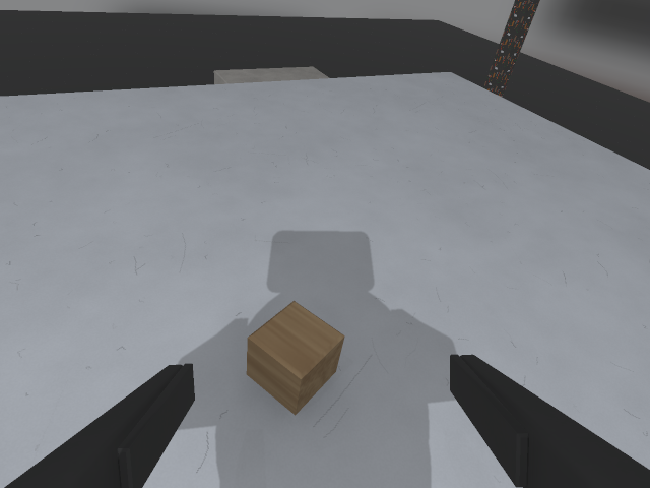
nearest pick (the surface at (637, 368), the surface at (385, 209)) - The surface at (637, 368)
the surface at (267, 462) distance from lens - 15.6 centimetres
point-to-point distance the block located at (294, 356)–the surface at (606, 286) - 21.4 centimetres
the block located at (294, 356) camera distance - 16.0 centimetres
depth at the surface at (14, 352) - 17.6 centimetres
